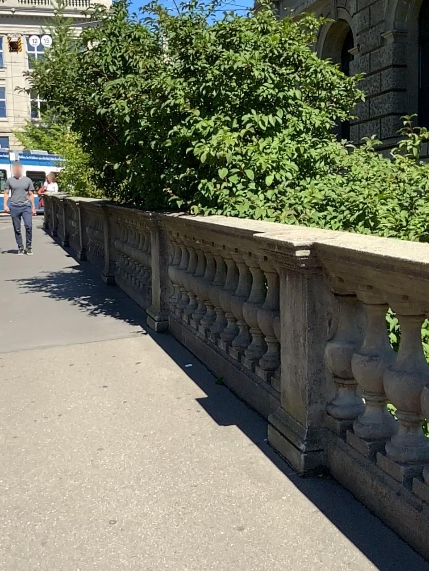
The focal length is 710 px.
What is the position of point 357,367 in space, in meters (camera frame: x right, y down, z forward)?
(0.57, 0.33, 2.89)

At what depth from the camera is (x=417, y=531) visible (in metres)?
2.49

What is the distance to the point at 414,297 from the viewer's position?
2.48 metres

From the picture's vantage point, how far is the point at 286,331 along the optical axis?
3.36m

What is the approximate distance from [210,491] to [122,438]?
2.67ft

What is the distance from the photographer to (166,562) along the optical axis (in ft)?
8.24

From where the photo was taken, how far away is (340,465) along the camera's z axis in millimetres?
3046

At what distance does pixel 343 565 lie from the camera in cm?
244

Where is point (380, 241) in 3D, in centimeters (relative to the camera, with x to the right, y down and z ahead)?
(61, -16, 263)

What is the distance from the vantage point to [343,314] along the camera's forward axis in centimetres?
318

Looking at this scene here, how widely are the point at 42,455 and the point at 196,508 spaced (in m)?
1.01

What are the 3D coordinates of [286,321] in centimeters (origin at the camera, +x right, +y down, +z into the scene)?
(34, 17, 335)

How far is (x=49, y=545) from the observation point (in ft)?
8.71

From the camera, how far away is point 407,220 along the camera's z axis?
4763 mm
